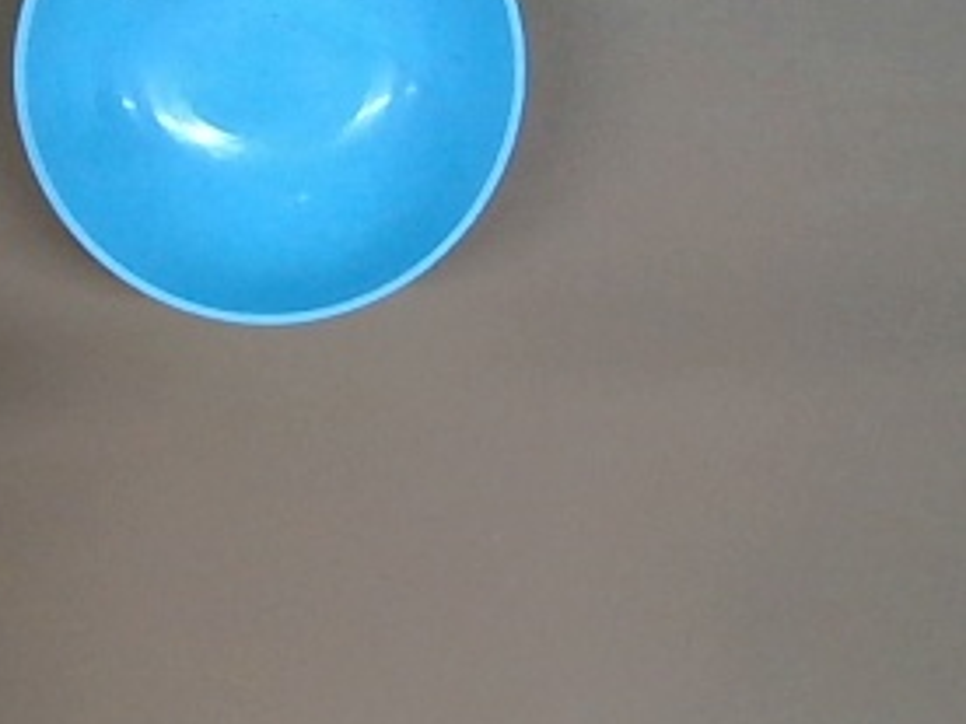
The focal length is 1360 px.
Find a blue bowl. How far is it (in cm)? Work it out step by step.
Location: (267, 40)
Opposite edges: (15, 71), (523, 71)
Span in the image = 523 - 15 = 508 px
Physical span ≈ 13.4 cm
Depth = focal length · physical span / span in the image = 1360 · 13.4 / 508 = 35.9 cm
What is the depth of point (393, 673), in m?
0.494
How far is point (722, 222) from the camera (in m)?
0.441
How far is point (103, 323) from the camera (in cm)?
43.7
